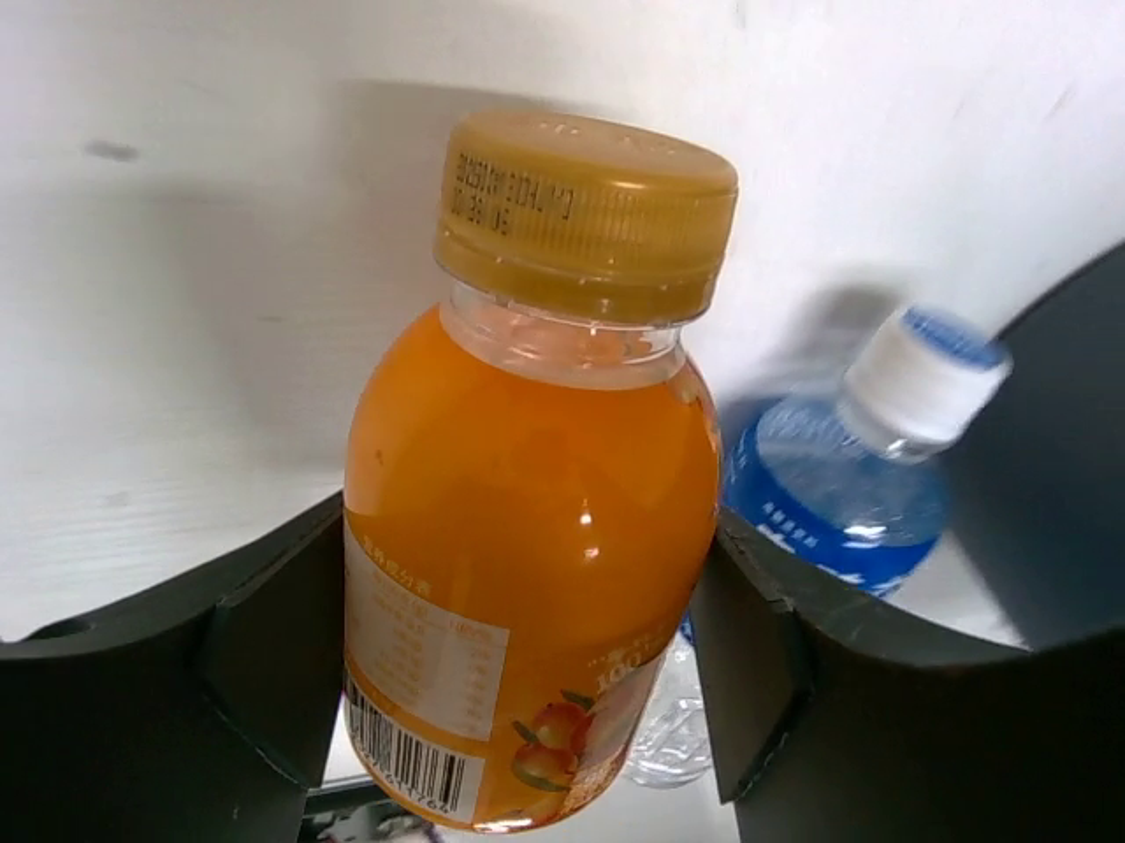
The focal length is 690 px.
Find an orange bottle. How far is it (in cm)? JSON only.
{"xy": [533, 482], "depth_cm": 9.2}
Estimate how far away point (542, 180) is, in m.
0.08
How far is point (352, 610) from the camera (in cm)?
11.6
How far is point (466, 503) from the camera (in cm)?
9.3
